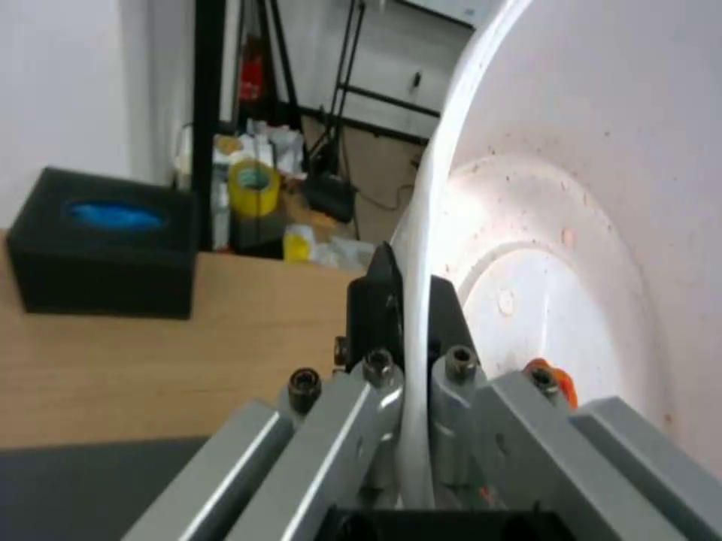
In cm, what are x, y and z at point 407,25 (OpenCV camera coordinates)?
(34.2, -135.3, 263.9)

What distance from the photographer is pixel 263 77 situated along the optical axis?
2414 millimetres

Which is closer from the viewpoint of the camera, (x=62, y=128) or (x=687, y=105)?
(x=687, y=105)

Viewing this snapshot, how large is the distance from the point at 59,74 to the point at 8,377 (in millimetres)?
288

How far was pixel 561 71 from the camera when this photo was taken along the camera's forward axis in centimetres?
18.2

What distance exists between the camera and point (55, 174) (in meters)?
0.504

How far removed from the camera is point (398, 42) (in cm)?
269.4

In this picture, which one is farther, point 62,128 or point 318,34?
point 318,34

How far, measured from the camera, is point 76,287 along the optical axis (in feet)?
1.553

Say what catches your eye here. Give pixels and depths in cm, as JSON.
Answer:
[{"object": "black box", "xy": [105, 244], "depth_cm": 46.6}, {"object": "bowl", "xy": [572, 225], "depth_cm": 21.6}]

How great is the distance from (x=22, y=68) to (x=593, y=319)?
641 millimetres

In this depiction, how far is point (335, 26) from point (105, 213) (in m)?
2.414

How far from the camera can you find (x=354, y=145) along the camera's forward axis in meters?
2.801

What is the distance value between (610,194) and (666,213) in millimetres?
28

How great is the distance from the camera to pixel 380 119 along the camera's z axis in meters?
2.957

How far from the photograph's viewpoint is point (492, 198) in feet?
0.681

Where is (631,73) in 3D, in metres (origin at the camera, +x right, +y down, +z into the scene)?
(0.139, -0.077, 0.185)

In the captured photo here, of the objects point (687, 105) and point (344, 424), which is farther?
point (687, 105)
